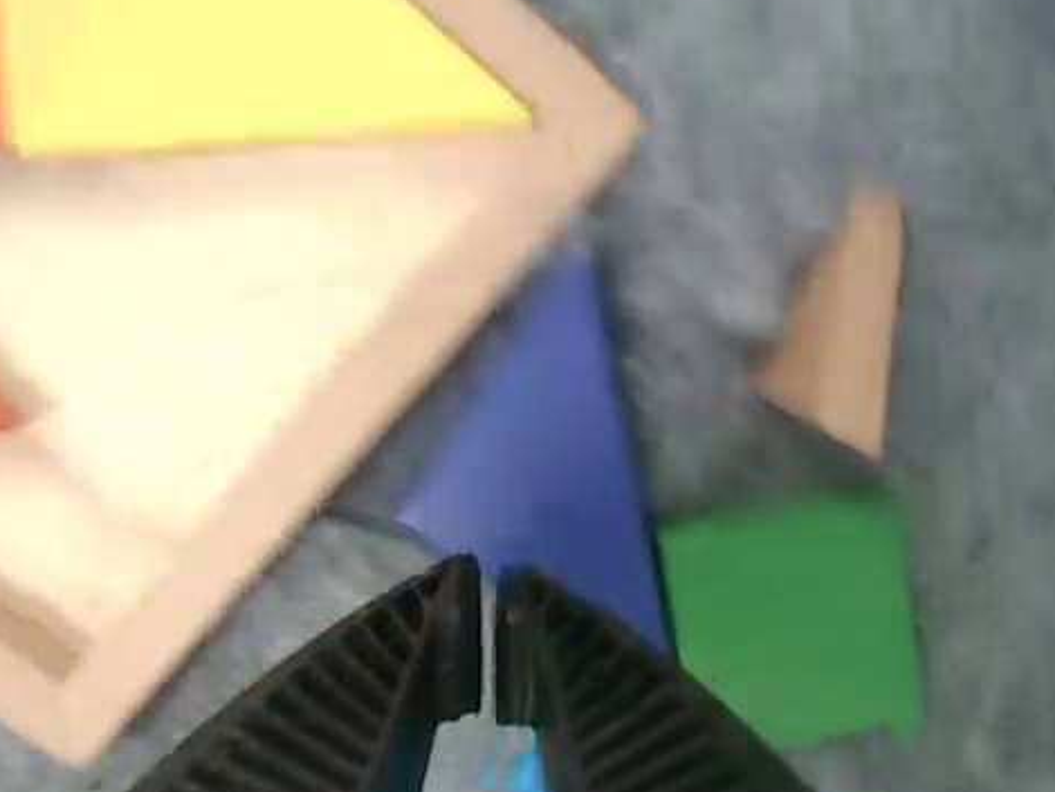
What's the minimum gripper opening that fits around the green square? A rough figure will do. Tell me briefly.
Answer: The true width of the green square is 4 cm.
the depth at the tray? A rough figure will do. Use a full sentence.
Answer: Judging by eye, the tray is 14 cm from the camera.
